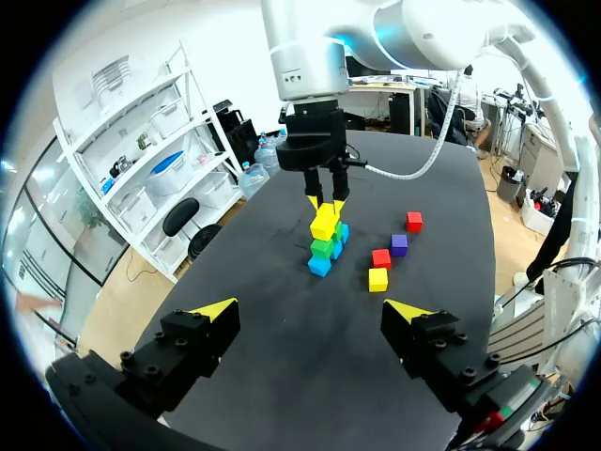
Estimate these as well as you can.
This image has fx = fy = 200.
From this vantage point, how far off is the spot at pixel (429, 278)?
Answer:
0.305 metres.
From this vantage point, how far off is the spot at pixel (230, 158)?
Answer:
1.618 metres.
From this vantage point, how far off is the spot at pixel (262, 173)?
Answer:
1.565 metres.
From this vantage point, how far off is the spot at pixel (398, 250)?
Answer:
0.340 metres.
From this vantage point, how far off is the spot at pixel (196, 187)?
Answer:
1.616 metres.
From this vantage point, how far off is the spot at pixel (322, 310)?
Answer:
0.322 metres.
